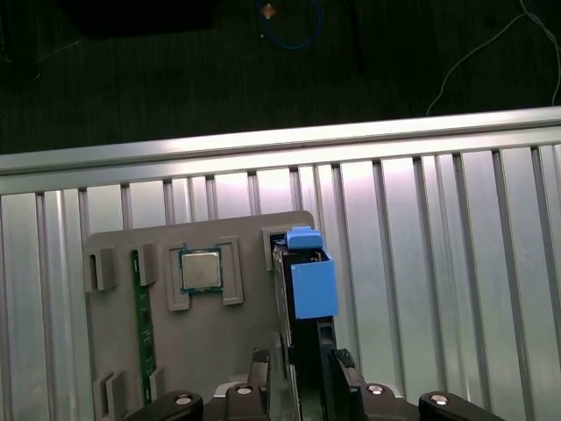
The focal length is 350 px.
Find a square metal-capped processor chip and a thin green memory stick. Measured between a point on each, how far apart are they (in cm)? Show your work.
Square metal-capped processor chip: at (199, 265), depth ≈ 30.0 cm
Thin green memory stick: at (145, 328), depth ≈ 29.3 cm
Difference across the image ≈ 7.0 cm
Depth difference = 30.0 − 29.3 = 0.7 cm
Total distance = √(difference across the image² + depth difference²) = √(7.0² + 0.7²) = 7.0 cm
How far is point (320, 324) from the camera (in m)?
0.168
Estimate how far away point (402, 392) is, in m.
0.318
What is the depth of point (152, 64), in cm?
117.1
